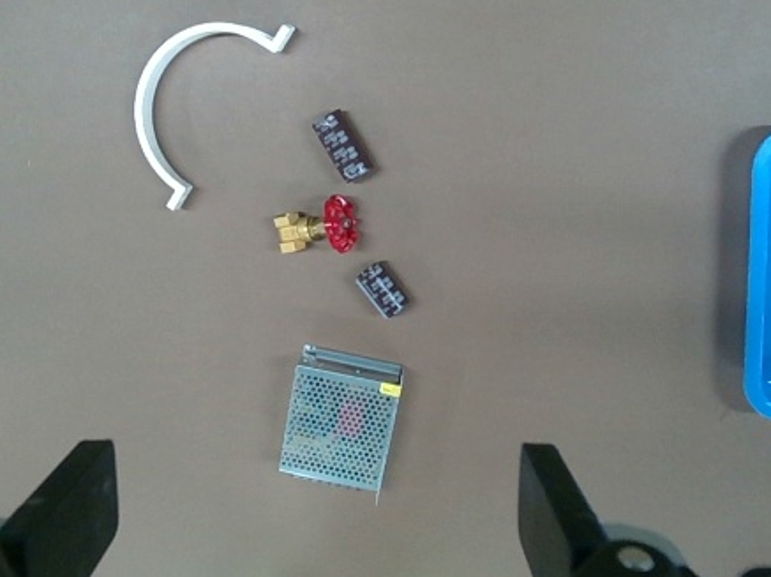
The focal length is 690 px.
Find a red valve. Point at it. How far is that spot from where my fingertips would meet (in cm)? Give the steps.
Where the fingertips would meet: at (317, 481), depth ≈ 16.4 cm
Red valve: at (341, 223), depth ≈ 60.1 cm
Forward = object depth - fingertip depth = 60.1 - 16.4 = 43.7 cm
Right of the fingertips ≈ -0.6 cm
Down from the fingertips ≈ -6.2 cm
Total distance = √(forward² + right² + down²) = √(43.7² + (-0.6)² + (-6.2)²) = 44.1 cm
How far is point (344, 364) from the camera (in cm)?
65.2
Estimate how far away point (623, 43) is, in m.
0.594
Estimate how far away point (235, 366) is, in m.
0.675
